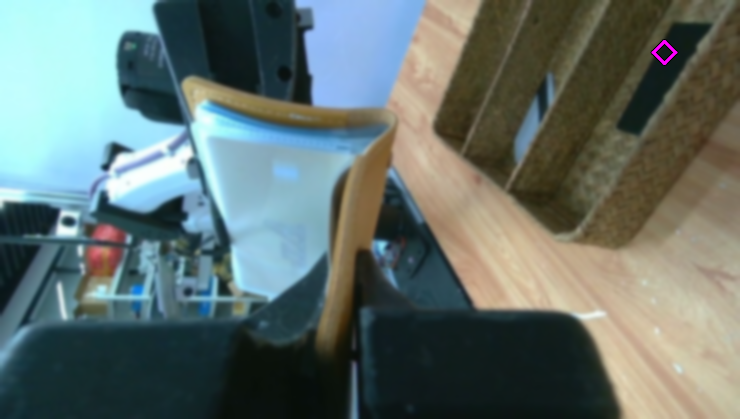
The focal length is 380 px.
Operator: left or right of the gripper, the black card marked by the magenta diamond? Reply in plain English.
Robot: The black card marked by the magenta diamond? right.
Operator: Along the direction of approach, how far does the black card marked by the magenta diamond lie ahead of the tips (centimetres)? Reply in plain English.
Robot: I'd say 20 cm.
